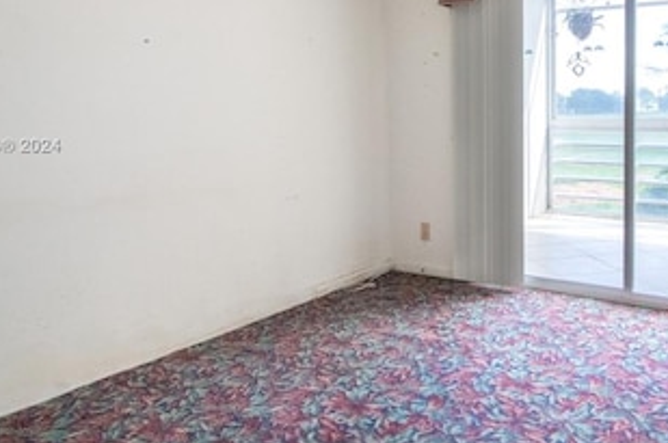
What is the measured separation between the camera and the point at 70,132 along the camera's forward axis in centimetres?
274

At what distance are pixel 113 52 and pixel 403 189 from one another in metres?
1.99

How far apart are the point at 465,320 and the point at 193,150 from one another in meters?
1.60

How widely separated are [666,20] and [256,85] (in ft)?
13.0

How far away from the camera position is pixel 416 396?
8.22 ft

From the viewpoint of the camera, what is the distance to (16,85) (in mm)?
2570

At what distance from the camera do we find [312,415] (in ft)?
8.03

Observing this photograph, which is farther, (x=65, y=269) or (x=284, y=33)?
(x=284, y=33)

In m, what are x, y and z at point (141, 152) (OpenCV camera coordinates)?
(-0.81, -0.32, 2.97)

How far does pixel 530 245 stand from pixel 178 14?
3040 millimetres

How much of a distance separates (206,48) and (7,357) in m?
1.49

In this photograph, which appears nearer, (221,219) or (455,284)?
(221,219)

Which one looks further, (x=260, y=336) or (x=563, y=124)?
(x=563, y=124)

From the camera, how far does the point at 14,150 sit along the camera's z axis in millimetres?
2598

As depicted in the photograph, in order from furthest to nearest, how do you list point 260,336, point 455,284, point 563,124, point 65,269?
point 563,124, point 455,284, point 260,336, point 65,269

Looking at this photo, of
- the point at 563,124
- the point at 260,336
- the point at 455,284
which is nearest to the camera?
the point at 260,336

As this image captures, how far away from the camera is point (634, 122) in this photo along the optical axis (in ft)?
10.5

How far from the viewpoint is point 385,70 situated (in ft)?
13.4

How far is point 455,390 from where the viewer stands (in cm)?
252

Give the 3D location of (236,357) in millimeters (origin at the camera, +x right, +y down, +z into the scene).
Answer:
(-398, 595, 3069)

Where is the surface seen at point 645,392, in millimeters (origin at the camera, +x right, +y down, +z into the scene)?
(1213, 673, 2315)

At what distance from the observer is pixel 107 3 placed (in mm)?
2762

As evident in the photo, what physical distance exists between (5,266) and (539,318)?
7.65 ft
